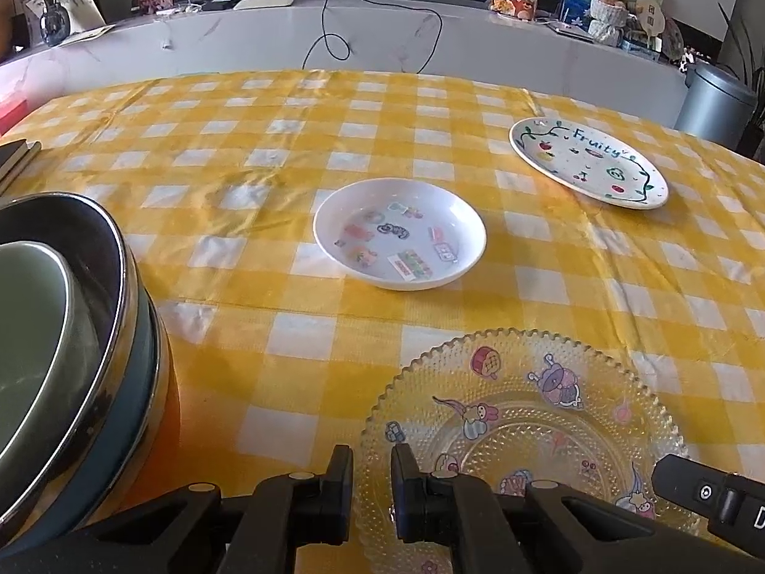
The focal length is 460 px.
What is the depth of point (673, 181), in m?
0.348
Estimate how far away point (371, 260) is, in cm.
24.1
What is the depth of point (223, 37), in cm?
116.6
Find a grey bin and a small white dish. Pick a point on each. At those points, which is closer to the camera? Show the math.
Grey bin: at (719, 106), depth ~ 99.5 cm
Small white dish: at (397, 234), depth ~ 25.6 cm
Comparison: 25.6 < 99.5
Answer: small white dish
